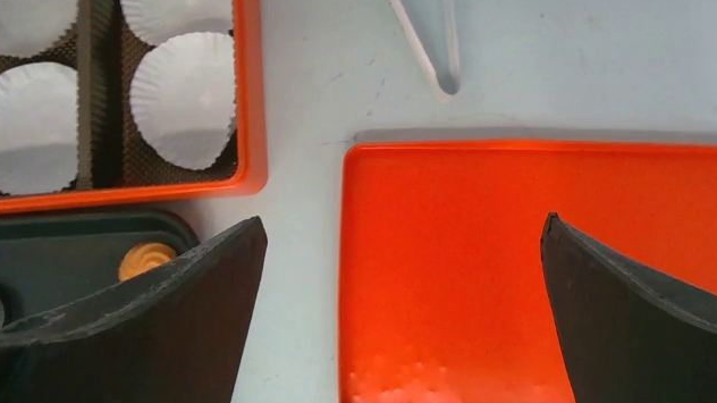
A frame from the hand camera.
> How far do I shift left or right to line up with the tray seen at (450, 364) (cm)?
3.3 cm right, approximately.
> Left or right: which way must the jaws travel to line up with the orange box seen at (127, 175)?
I'm going with left.
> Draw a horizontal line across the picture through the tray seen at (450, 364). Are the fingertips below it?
No.
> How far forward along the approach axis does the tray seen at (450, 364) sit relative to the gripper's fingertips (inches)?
Around 1.3 in to go.
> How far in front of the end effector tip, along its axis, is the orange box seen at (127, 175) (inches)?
Approximately 5.4 in.
